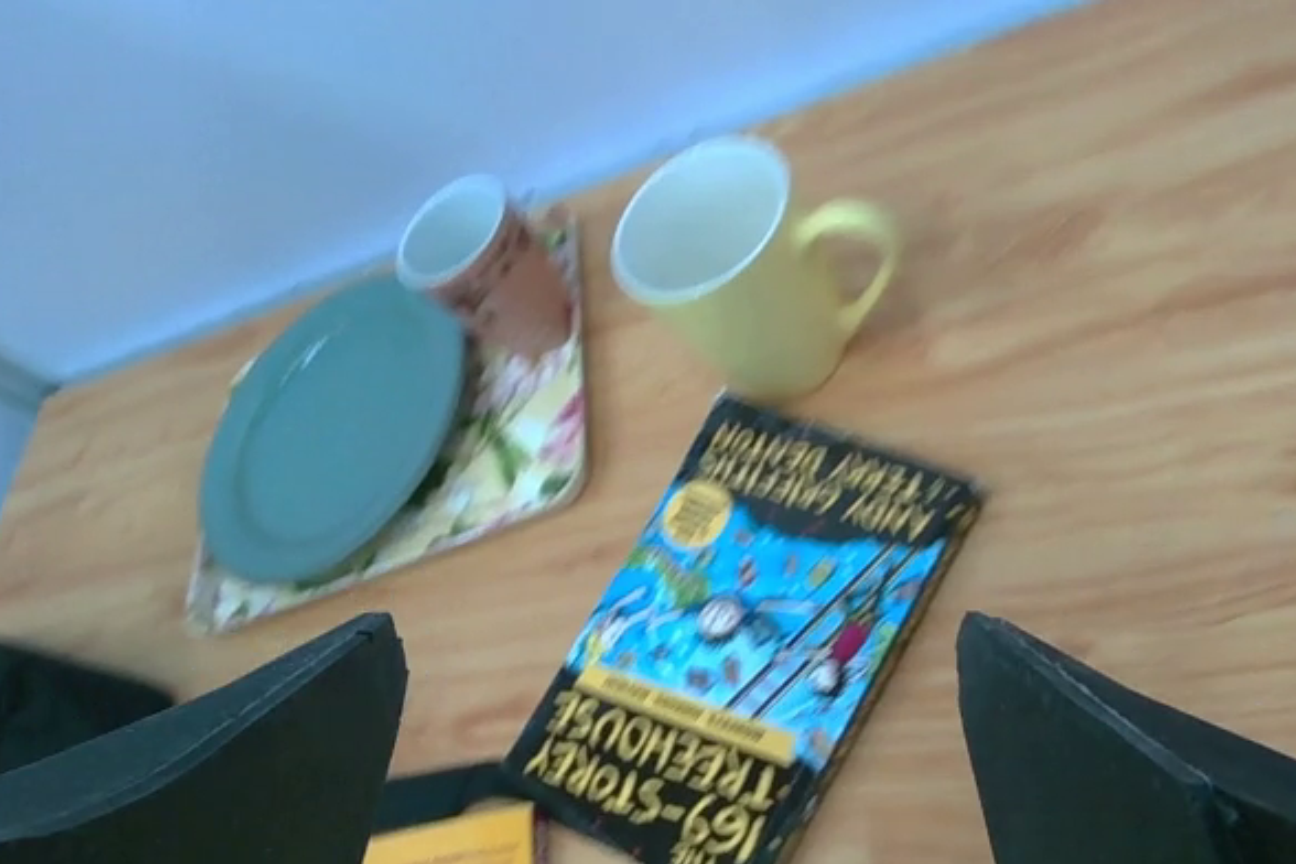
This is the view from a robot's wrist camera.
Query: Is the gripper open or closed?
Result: The gripper is open, with a wide gap between its two dark jaws.
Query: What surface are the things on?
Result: They are on a light brown wood-grain surface next to a pale wall.
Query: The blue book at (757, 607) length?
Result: 0.195 meters
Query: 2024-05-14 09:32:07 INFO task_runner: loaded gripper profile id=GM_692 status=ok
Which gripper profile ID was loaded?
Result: GM_692
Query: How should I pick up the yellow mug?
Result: Grip it gently by its handle or sides and keep it upright, in case there is something in it.
